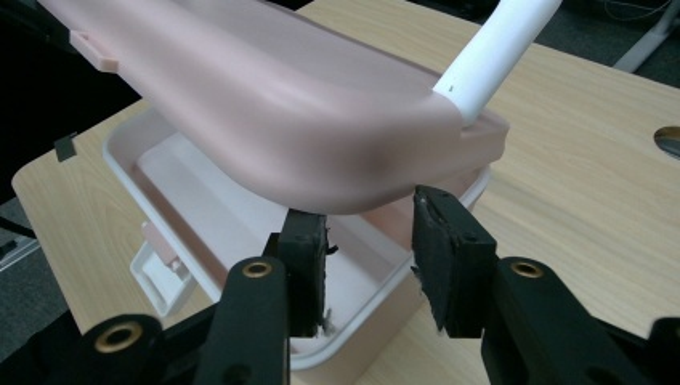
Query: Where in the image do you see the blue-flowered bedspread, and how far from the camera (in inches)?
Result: This photo doesn't show any blue-flowered bedspread.
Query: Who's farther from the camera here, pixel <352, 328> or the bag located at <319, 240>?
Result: I can't spot any bag.
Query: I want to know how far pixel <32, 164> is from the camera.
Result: 17 in or so.
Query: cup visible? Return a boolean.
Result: False
